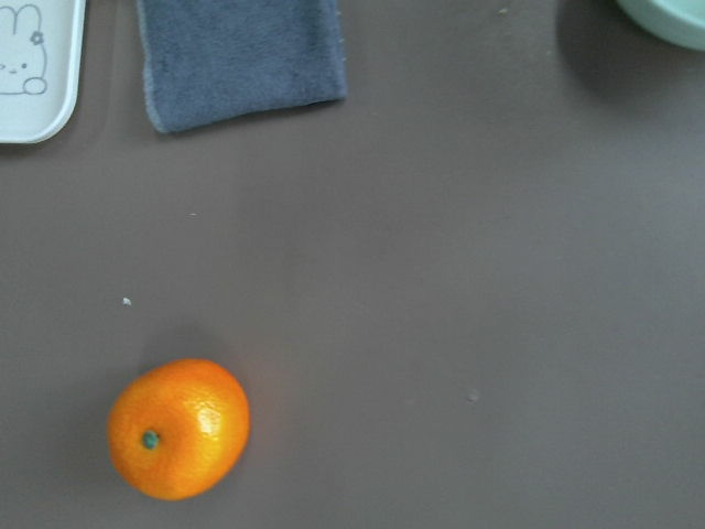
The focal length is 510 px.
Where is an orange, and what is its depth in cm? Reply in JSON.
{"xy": [180, 421], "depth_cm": 25.8}
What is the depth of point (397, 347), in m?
0.293
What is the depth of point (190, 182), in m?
0.322
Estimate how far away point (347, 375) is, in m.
0.297
